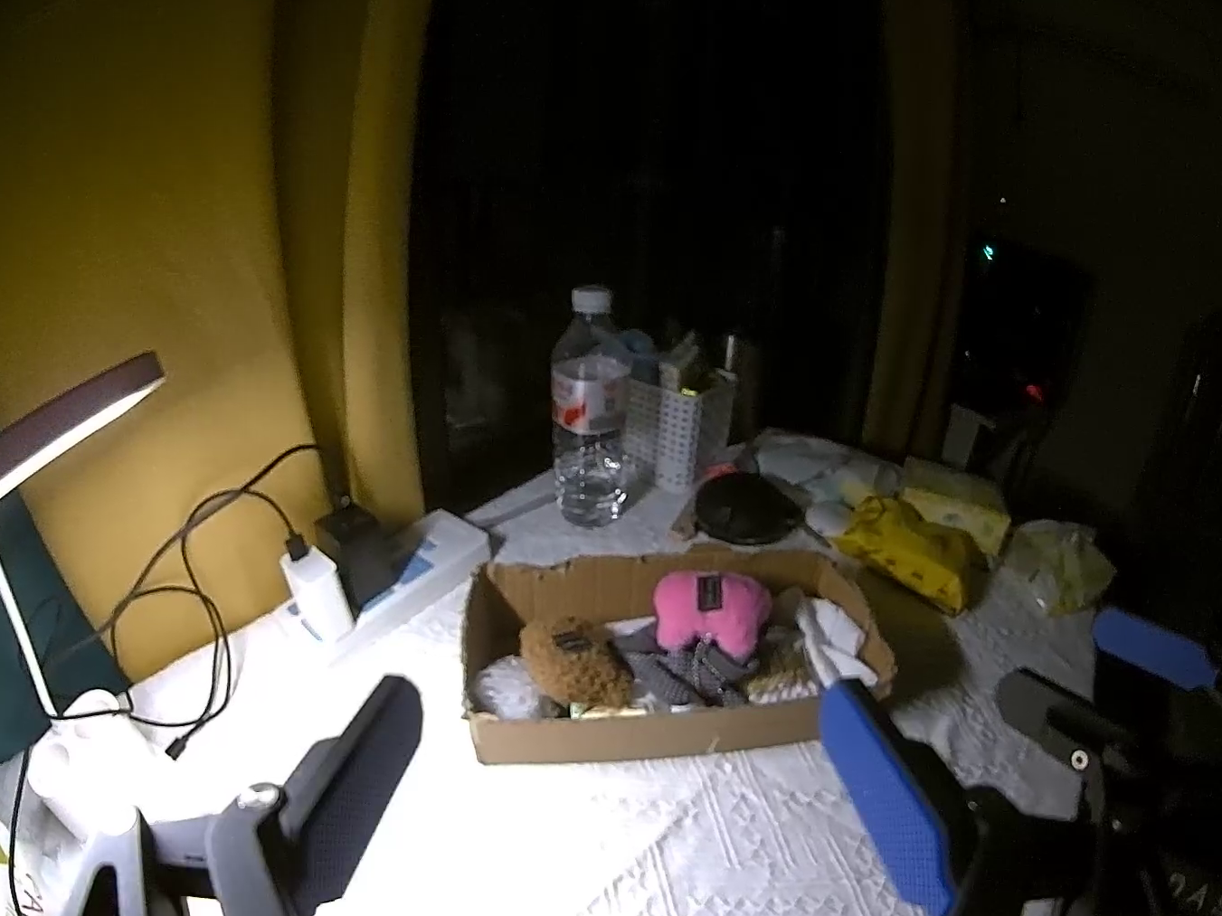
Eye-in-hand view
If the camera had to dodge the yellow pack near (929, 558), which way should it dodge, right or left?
left
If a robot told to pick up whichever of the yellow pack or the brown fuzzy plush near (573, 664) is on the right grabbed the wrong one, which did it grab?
the brown fuzzy plush
